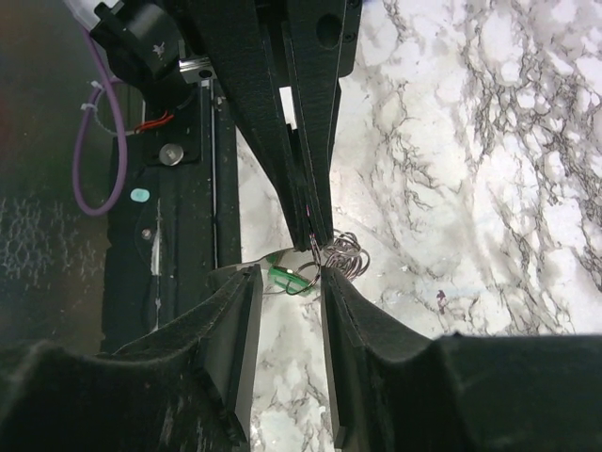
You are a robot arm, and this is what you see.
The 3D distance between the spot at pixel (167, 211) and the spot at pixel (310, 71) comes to 35 centimeters.
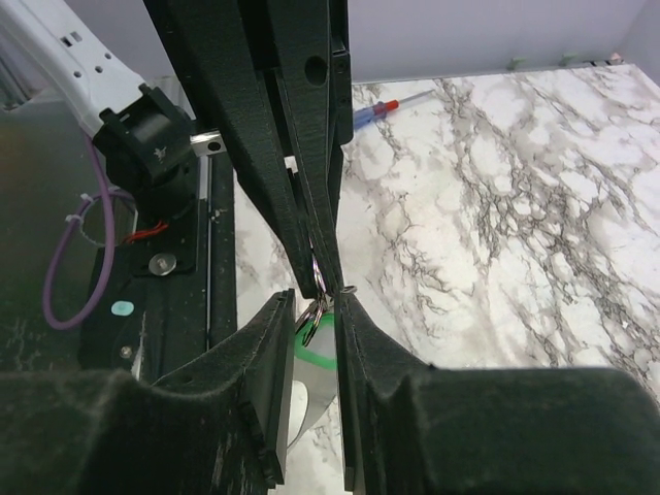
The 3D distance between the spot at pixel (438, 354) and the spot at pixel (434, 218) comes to 17 centimeters.
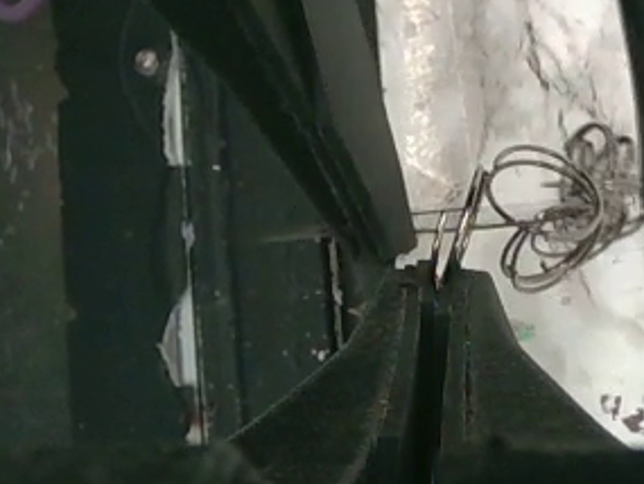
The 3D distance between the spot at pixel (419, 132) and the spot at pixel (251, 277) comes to 10 centimeters.
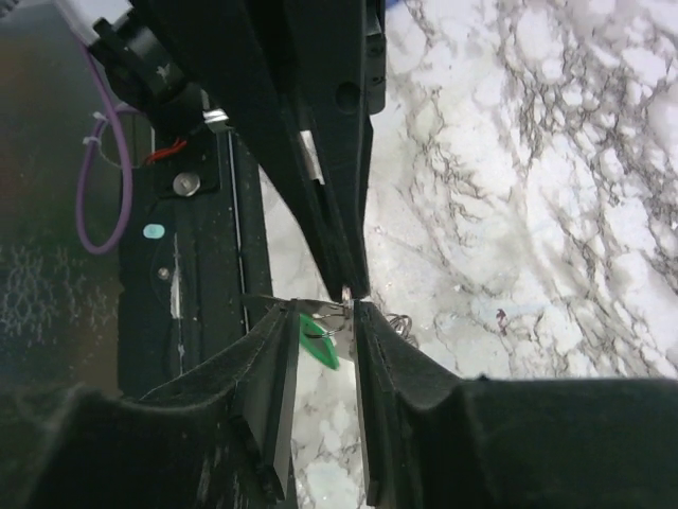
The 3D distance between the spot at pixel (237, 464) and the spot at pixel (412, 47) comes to 53 centimeters.
